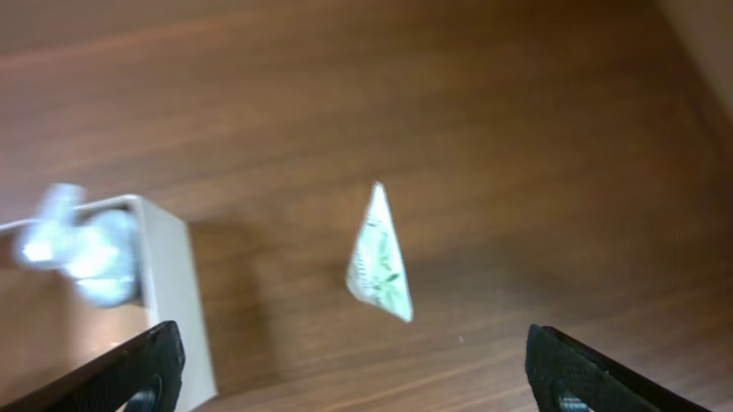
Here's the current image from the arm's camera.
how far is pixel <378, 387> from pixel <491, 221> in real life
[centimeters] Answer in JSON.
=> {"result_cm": 22.0}
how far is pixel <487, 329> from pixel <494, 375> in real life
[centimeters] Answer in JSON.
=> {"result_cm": 4.7}
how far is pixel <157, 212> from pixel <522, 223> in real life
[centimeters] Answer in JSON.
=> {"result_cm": 39.0}
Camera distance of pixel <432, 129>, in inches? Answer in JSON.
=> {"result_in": 18.2}
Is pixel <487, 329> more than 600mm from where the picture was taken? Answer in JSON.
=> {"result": false}
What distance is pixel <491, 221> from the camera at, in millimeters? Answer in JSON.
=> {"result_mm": 431}
